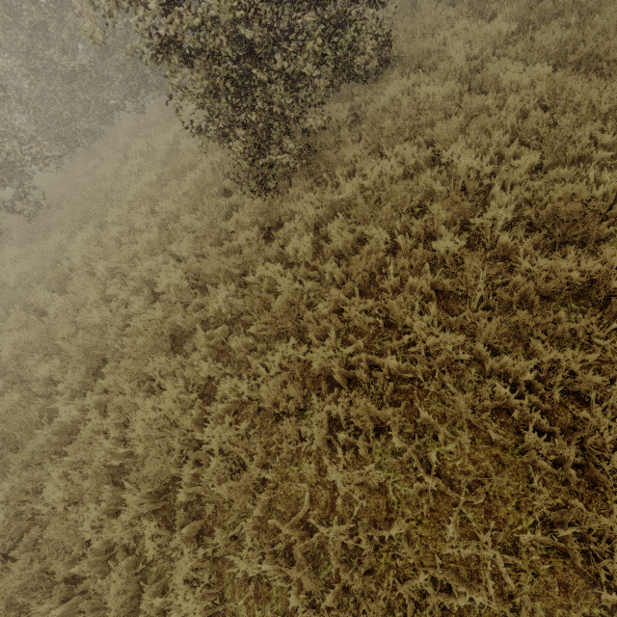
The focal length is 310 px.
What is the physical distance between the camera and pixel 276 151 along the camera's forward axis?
558 cm

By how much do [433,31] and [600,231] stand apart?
672 cm

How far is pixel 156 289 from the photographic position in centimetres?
547

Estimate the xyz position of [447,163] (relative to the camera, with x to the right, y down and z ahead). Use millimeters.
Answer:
(2436, -2537, 5395)

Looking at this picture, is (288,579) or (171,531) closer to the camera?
(288,579)

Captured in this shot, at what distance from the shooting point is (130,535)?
11.7 ft

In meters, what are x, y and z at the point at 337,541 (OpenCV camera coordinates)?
(0.28, 2.21, 2.93)

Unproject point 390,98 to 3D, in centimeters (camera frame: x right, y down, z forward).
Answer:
(165, -421, 619)

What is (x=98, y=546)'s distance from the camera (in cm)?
379

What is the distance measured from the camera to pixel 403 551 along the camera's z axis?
273 centimetres

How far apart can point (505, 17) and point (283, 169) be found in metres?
5.67

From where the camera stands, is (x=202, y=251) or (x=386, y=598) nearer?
(x=386, y=598)

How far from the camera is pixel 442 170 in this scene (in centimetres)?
536

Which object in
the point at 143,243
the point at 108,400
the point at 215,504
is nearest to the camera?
the point at 215,504

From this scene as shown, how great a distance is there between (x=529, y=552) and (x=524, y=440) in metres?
0.90

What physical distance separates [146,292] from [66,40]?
927 centimetres

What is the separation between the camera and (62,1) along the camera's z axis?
348 inches

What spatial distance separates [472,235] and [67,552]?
7012 millimetres

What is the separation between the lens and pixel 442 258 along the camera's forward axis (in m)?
4.41

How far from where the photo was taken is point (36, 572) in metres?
4.00

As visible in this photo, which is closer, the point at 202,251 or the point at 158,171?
the point at 202,251

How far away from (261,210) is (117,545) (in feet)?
17.7

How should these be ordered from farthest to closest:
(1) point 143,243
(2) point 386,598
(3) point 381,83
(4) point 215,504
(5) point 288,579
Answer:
1. (3) point 381,83
2. (1) point 143,243
3. (4) point 215,504
4. (5) point 288,579
5. (2) point 386,598
